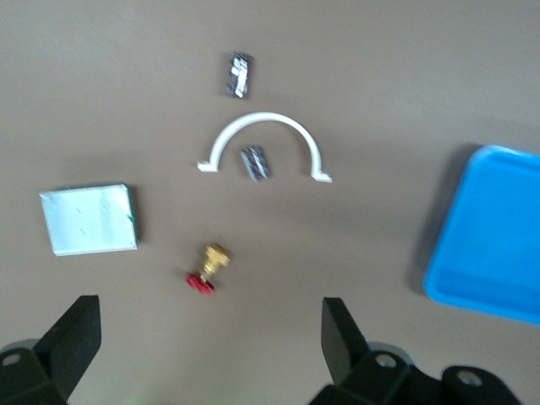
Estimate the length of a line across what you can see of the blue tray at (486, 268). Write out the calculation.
Actual size ≈ 26.4 cm
Opposite edges: (481, 310), (516, 151)
Size in pixels = √((516 - 481)² + (310 - 151)²) = 163 px
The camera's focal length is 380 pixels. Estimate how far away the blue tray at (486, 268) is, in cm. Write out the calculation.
Depth = focal length × actual size / size in pixels = 380 × 26.4 / 163 = 61.5 cm
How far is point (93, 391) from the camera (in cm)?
67.7
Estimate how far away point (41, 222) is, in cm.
60.5
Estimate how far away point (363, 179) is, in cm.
59.3
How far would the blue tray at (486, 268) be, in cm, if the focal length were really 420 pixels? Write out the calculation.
Depth = focal length × actual size / size in pixels = 420 × 26.4 / 163 = 68.0 cm
